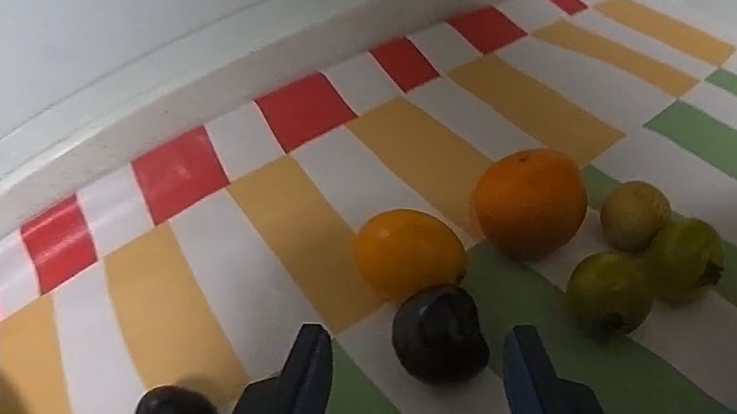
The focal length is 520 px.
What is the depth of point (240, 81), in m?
0.26
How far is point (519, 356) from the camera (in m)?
0.10
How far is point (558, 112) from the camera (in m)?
0.26
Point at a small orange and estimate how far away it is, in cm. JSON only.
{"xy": [531, 200], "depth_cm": 17.2}
